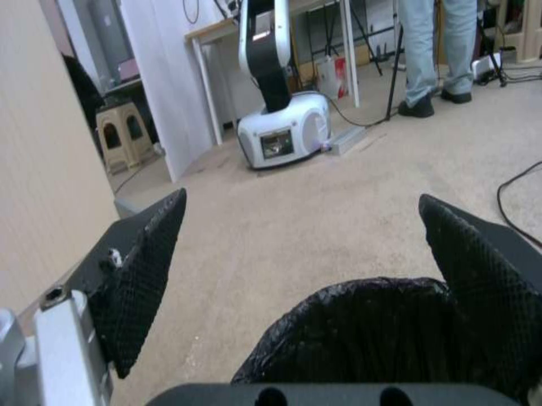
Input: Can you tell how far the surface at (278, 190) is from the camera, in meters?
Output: That's 1.284 m.
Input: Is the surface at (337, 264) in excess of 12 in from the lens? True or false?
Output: True.
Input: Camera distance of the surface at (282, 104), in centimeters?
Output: The depth is 147.5 cm.
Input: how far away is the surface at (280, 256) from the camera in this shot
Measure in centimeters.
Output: 87.2 cm or so.
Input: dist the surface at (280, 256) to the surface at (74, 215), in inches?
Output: About 40.2 in, straight-line.
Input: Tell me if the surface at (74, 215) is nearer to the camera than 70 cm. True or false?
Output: False.
